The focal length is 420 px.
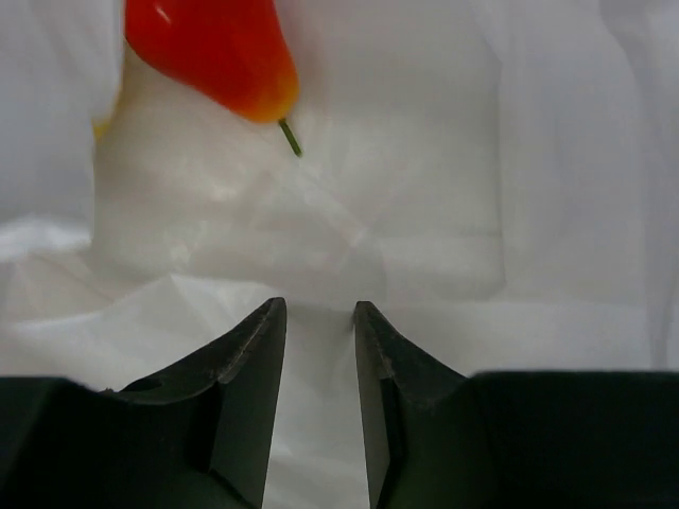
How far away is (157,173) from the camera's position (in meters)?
0.221

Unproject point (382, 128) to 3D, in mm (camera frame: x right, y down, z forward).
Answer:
(24, -67, 210)

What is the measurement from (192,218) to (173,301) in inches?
1.76

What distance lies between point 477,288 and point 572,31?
13.0 centimetres

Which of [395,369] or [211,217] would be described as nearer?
[395,369]

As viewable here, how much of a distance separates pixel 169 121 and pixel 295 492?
21.2cm

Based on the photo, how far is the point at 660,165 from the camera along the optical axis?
20.4 centimetres

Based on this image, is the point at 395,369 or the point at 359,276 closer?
the point at 395,369

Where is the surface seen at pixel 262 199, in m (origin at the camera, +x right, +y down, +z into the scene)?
(-0.038, -0.032, 0.218)

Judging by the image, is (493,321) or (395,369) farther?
(493,321)

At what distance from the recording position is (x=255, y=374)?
10.4cm

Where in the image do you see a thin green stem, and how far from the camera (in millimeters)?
(290,138), 211 millimeters

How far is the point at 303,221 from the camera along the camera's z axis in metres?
0.220

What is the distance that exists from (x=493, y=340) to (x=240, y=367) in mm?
170

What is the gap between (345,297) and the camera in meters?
0.225

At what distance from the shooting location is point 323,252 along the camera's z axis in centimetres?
22.1

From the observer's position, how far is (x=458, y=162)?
212 mm

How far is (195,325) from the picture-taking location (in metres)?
0.217
